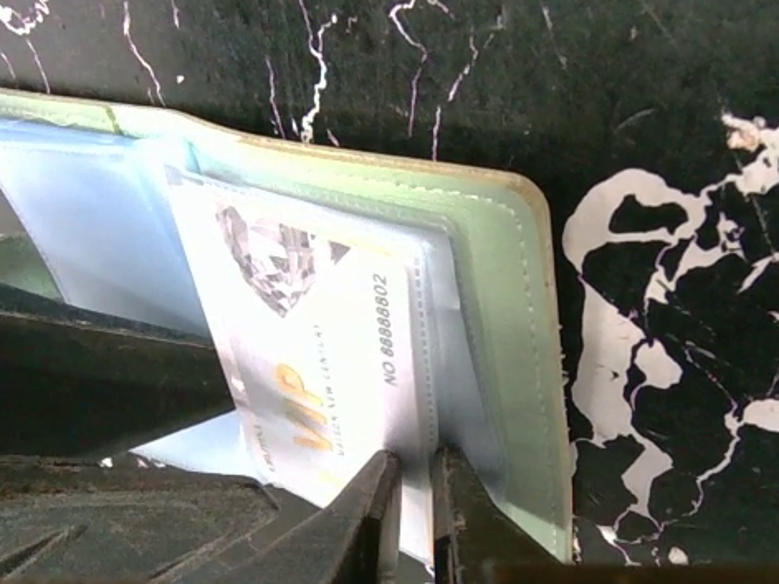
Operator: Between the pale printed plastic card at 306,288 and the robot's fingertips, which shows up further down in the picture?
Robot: The robot's fingertips are further down in the picture.
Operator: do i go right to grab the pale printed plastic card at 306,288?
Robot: no
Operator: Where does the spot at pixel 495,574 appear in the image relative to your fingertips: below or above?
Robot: In the image, the spot at pixel 495,574 is below the fingertips.
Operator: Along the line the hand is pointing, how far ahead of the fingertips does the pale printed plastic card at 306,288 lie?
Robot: 1.8 centimeters ahead.
